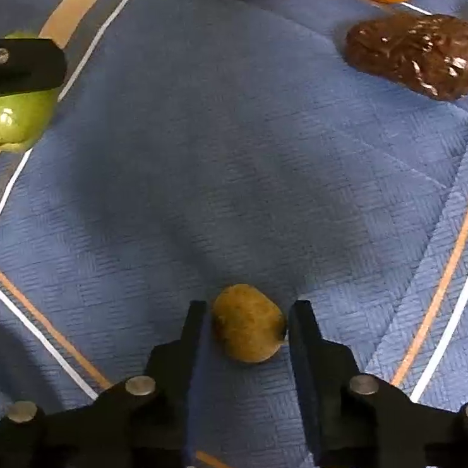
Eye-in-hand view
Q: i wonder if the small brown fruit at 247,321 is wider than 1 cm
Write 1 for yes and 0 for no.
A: 1
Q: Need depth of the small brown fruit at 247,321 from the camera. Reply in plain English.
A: From the lens, the small brown fruit at 247,321 is about 0.116 m away.
